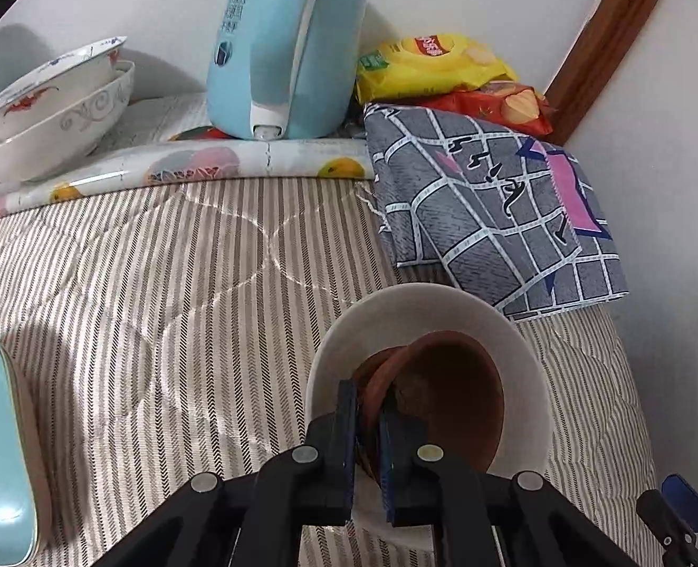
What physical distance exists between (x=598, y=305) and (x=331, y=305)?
295 millimetres

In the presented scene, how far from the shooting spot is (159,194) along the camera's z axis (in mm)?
224

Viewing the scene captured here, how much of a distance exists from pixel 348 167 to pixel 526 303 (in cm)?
18.4

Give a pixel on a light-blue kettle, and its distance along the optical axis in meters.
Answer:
(284, 43), 0.154 meters

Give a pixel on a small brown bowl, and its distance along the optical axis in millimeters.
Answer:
(448,395), 131 millimeters

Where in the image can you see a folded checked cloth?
[491, 215]

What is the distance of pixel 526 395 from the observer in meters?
0.142

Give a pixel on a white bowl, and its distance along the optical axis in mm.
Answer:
[420, 299], 155 mm

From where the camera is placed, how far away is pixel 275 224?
23.2 centimetres

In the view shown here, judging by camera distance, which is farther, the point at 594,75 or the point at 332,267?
the point at 594,75

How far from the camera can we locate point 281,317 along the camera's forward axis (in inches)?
7.60

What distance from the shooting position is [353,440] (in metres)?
0.084

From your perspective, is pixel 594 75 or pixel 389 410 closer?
pixel 389 410

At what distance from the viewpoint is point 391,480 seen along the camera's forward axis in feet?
0.226

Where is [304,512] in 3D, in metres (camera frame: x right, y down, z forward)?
(-0.011, 0.054, 0.062)

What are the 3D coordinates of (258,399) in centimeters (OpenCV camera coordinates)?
(-5.0, 6.2, 16.4)

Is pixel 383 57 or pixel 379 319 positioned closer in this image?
pixel 379 319

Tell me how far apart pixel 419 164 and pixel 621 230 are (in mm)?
381

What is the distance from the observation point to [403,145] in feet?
0.694

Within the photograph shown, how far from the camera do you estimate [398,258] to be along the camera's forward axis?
226 mm

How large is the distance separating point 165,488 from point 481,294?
0.208 metres
